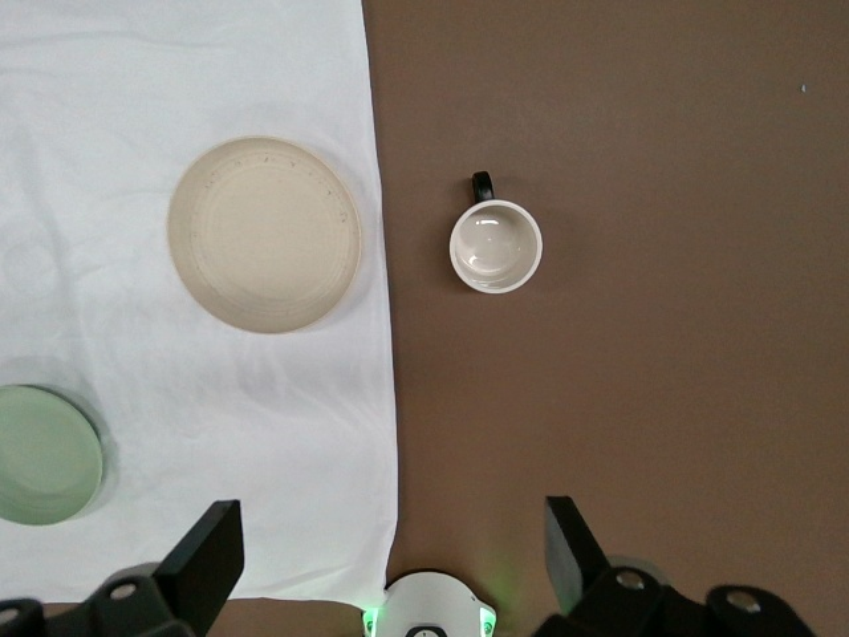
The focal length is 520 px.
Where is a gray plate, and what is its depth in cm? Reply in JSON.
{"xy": [265, 232], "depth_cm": 60.5}
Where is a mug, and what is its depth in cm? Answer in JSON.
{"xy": [496, 248], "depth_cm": 60.6}
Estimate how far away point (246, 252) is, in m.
0.610
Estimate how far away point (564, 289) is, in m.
0.618
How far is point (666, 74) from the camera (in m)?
0.561
